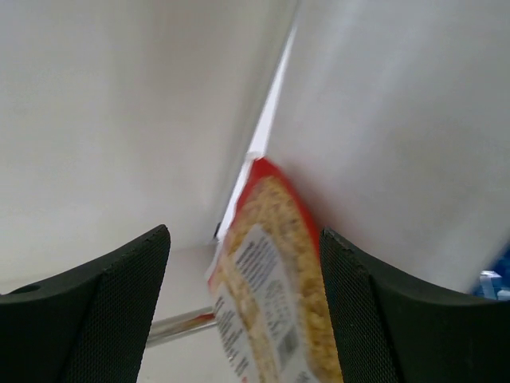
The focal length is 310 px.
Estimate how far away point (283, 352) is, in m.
0.203
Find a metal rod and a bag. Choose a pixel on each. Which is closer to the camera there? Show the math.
Metal rod: at (170, 329), depth ≈ 34.9 cm
Bag: at (264, 278), depth ≈ 23.5 cm
Depths: 23.5 < 34.9
Closer to the camera: bag
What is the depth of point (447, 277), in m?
0.163
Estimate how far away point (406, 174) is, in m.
0.178
